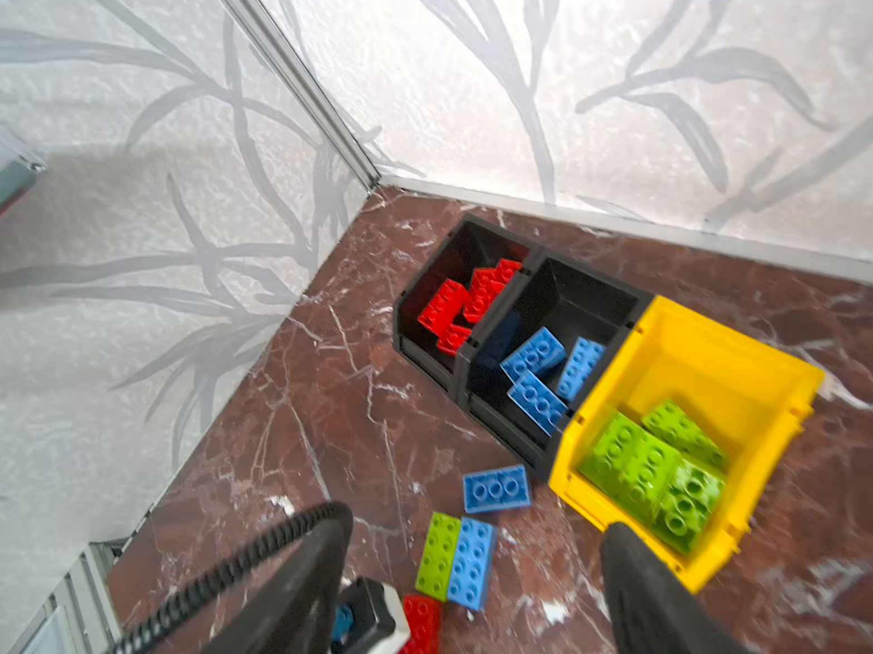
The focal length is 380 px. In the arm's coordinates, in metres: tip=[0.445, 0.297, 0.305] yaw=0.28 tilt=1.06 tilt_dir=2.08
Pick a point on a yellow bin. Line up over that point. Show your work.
Yellow bin: pixel (717, 355)
Going straight down, the gripper lands at: (596, 562)
Offset right in the image ~ 0.126 m
Offset up in the image ~ 0.138 m
Image right, in the arm's axes = (cos(yaw), sin(yaw)) = (cos(0.28), sin(0.28)) = (0.961, 0.276)
Image up, in the arm's axes = (-sin(yaw), cos(yaw)) = (-0.276, 0.961)
Move = offset right * image right + offset up * image up = 0.126 * (0.961, 0.276) + 0.138 * (-0.276, 0.961) = (0.083, 0.167) m
New position = tip + move = (0.445, 0.297) + (0.083, 0.167) = (0.528, 0.464) m
Length of the move = sqrt(0.083**2 + 0.167**2) = 0.186 m
Lined up before the move (within 0.02 m)? 0.186 >= 0.02, so no
